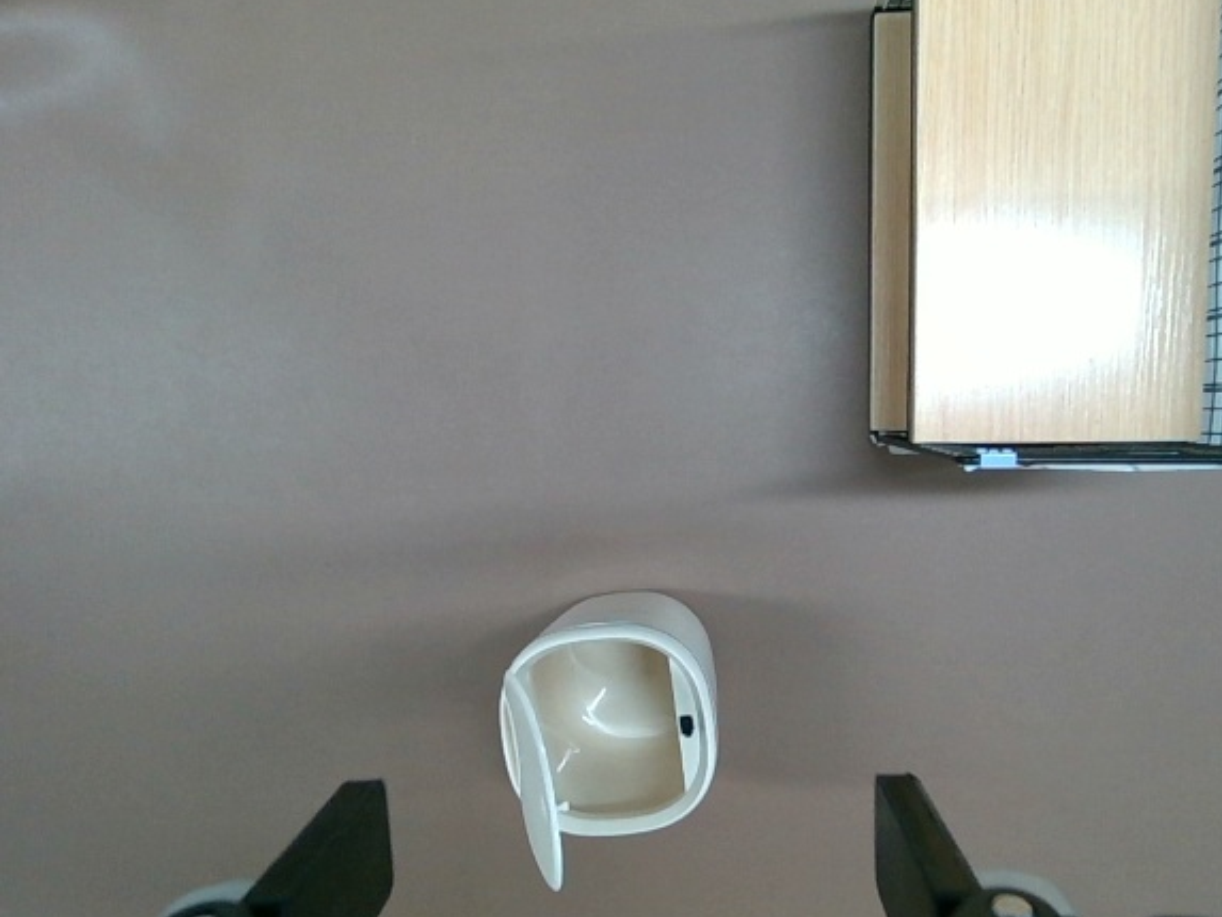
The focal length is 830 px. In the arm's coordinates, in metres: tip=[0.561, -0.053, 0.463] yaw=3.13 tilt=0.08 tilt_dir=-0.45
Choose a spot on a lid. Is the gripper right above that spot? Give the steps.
Lid: at (542, 779)
Going straight down, the gripper lands at: (728, 499)
Gap right in the picture ≈ -0.090 m
Gap up in the picture ≈ -0.119 m
Picture right, in the arm's axes = (cos(yaw), sin(yaw)) = (cos(3.13), sin(3.13)) = (-1.000, 0.012)
Picture up, in the arm's axes = (-sin(yaw), cos(yaw)) = (-0.012, -1.000)
Move = gap right · picture right + gap up · picture up = -0.090 · (-1.000, 0.012) + (-0.119) · (-0.012, -1.000) = (0.091, 0.118) m
Goal = tip + move = (0.561, -0.053) + (0.091, 0.118) = (0.652, 0.065) m
Length of the move = √(0.091² + 0.118²) = 0.149 m
Lined up (within 0.02 m)? 0.149 ≥ 0.02, so no
